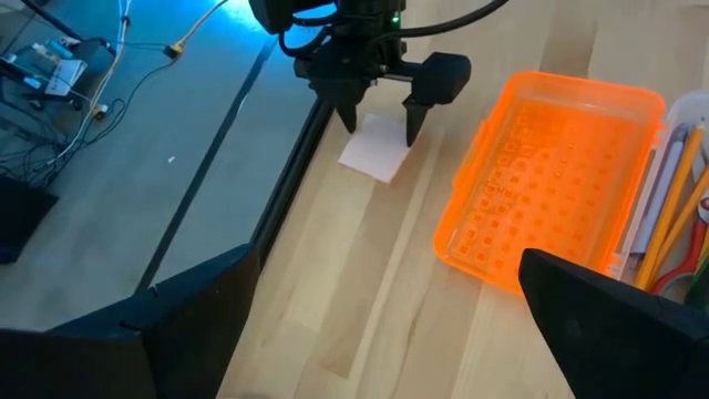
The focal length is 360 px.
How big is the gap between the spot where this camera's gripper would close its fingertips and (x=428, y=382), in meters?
0.254

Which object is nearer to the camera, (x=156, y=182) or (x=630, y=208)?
(x=630, y=208)

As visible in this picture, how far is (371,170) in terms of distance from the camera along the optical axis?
0.424 metres

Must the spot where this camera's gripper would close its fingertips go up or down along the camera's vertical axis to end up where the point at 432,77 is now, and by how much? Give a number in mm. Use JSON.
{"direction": "up", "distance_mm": 132}

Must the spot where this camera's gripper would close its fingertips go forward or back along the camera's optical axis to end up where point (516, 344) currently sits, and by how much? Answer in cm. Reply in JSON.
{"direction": "forward", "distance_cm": 19.3}

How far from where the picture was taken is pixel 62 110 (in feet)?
6.890

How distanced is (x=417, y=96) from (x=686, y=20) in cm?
29.1

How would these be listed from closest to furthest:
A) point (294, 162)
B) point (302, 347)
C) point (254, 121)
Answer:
point (302, 347) < point (294, 162) < point (254, 121)

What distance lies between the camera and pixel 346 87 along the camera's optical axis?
33.2 cm

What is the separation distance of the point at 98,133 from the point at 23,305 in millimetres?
954

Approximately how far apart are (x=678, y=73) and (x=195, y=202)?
1591 mm

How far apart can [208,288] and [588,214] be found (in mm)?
340

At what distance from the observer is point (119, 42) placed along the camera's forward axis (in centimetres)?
222.3

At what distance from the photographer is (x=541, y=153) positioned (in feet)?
1.170

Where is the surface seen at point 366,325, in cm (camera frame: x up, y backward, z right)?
(-12.1, -35.6, 0.8)

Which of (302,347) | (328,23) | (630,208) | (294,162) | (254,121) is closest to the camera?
(630,208)

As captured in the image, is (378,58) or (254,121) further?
(254,121)

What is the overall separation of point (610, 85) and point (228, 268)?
1.272 feet

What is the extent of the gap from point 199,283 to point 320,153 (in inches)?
15.59

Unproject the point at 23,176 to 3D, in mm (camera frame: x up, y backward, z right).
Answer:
(146, -1964, -1847)

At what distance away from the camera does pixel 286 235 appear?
43.3 centimetres

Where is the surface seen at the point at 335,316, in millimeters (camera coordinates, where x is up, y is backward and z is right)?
(-117, -370, -23)

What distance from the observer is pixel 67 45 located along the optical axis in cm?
219.0

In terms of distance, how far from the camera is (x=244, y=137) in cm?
161.1

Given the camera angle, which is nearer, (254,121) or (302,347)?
(302,347)

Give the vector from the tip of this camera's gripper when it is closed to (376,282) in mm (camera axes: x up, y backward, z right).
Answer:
(-62, -260, 9)

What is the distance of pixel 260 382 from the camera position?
37.0cm
